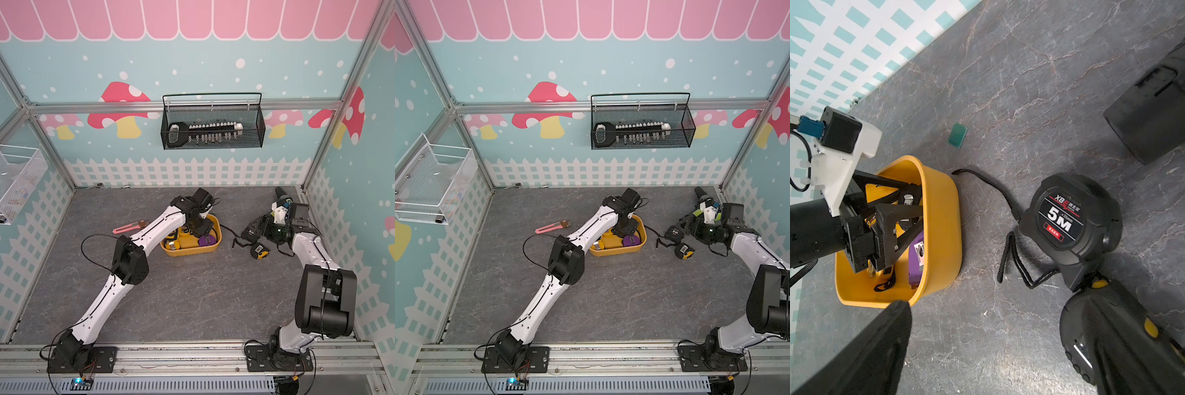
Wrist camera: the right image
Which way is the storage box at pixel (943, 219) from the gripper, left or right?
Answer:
I'm going with left.
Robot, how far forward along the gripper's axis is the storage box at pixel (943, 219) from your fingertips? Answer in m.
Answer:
Approx. 0.155m.
